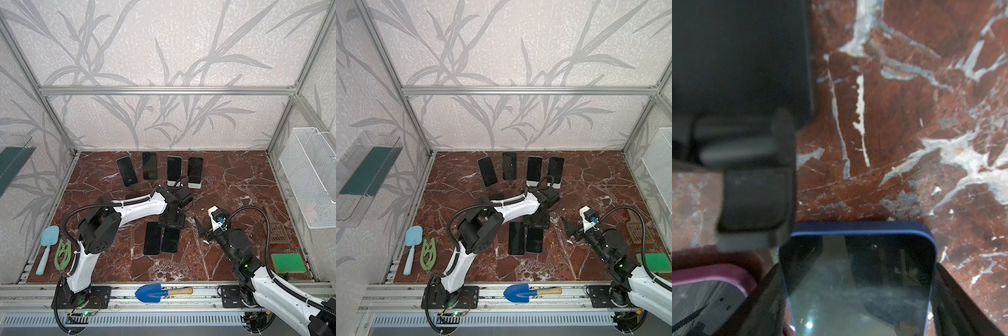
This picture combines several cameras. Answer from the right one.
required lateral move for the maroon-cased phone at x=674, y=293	Left.
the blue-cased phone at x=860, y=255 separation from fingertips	1.8 cm.
